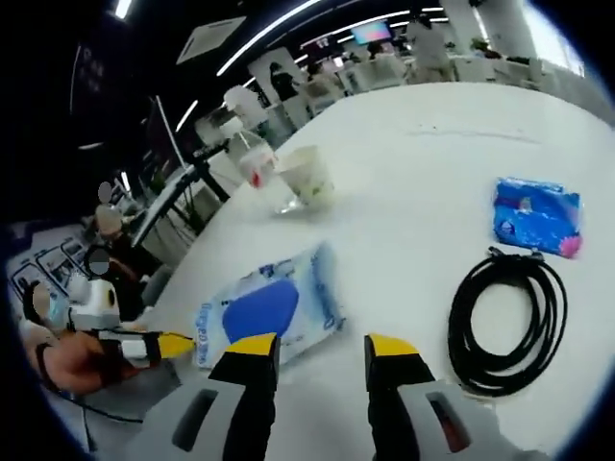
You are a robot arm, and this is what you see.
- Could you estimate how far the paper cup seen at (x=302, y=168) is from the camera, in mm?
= 243
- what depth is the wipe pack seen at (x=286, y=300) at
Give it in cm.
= 20.7
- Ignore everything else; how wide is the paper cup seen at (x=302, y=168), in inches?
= 2.1
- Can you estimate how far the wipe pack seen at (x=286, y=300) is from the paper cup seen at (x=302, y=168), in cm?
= 15.7
